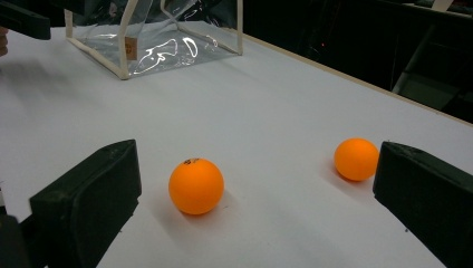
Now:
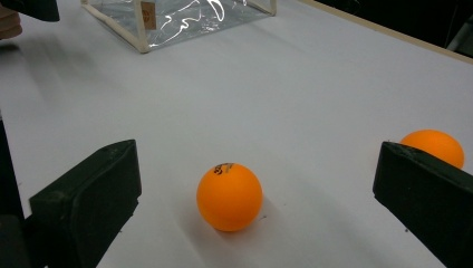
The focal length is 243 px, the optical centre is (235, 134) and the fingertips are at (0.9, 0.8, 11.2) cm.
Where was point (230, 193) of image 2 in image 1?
[197, 178]
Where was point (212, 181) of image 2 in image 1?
[182, 170]
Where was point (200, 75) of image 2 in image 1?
[174, 98]
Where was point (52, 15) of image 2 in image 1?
[44, 34]
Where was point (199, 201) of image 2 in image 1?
[170, 188]
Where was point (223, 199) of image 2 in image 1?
[191, 183]
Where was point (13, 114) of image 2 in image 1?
out of view
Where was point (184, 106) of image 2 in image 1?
[159, 122]
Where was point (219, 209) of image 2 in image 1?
[187, 191]
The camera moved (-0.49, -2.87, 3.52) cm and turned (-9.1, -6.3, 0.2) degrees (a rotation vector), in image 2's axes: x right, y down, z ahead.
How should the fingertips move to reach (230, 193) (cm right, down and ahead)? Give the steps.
In image 1: (197, 178)
Lens distortion: small
With the camera's turn undone = (197, 178) rotated by (9.1, 6.3, -0.2) degrees = (225, 139)
Shift in y = 139 - 193 = -54 px
Pixels from centre = 139 - 134 = 5 px
Depth = (focal length × move down - pixels from centre × move ahead) / shift = (243 × (-2.87) - 5 × 3.52) / (-54) = (-697.41 - 17.6) / (-54) = -715.01 / (-54) = 13.2 cm
Right of the camera = (x - centre x) × depth / focal length = (230 - 235) × 13.2 / 243 = -0.3 cm
Down from the camera = (y - centre y) × depth / focal length = (193 - 134) × 13.2 / 243 = 3.2 cm
Offset = (right, down, depth) - fingertips = (-0.3, 3.2, 13.2) - (0.9, 0.8, 11.2) = (-1.2, 2.4, 2.0) cm
Between the fingers? no
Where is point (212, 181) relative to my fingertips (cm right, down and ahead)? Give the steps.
In image 1: (182, 170)
Lens distortion: small
With the camera's turn undone = (182, 170) rotated by (9.1, 6.3, -0.2) degrees = (210, 131)
Shift in y = 131 - 181 = -50 px
Pixels from centre = 131 - 134 = -3 px
Depth = (focal length × move down - pixels from centre × move ahead) / shift = (243 × (-2.87) - (-3) × 3.52) / (-50) = (-697.41 - (-10.56)) / (-50) = -686.85 / (-50) = 13.7 cm
Right of the camera = (x - centre x) × depth / focal length = (212 - 235) × 13.7 / 243 = -1.3 cm
Down from the camera = (y - centre y) × depth / focal length = (181 - 134) × 13.7 / 243 = 2.6 cm
Offset = (right, down, depth) - fingertips = (-1.3, 2.6, 13.7) - (0.9, 0.8, 11.2) = (-2.2, 1.8, 2.5) cm
Between the fingers? no
